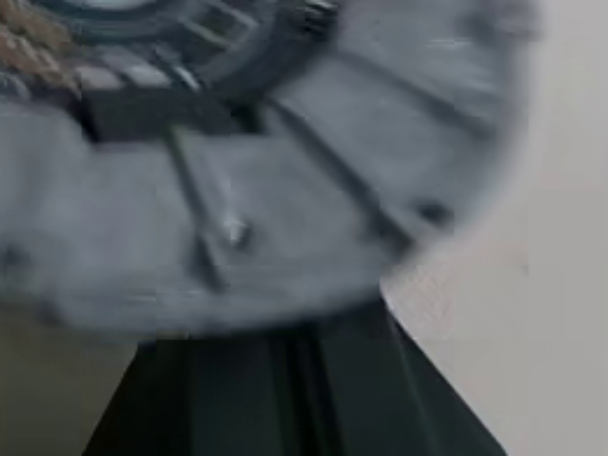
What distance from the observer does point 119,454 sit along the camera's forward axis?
0.064m

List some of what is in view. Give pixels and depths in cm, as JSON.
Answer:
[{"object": "lid", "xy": [66, 36], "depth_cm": 9.0}]

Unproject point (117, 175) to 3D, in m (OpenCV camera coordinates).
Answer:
(-0.015, -0.004, 0.076)

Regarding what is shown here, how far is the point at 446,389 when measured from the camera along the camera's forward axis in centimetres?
7.1

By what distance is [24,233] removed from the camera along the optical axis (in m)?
0.070

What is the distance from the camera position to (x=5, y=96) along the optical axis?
0.078m

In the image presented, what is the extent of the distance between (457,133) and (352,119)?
1.1 centimetres

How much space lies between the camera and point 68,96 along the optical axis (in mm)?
82

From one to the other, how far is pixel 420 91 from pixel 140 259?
3.6cm

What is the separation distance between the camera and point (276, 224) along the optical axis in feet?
0.255

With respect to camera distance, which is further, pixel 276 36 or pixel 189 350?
pixel 276 36

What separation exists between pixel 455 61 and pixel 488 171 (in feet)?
0.049

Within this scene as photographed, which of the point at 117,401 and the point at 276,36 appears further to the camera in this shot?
the point at 276,36

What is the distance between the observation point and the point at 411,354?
0.238ft

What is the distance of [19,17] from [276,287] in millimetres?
39

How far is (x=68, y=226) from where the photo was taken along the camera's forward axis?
7.2cm

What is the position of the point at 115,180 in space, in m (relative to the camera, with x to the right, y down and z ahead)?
(-0.015, -0.004, 0.075)
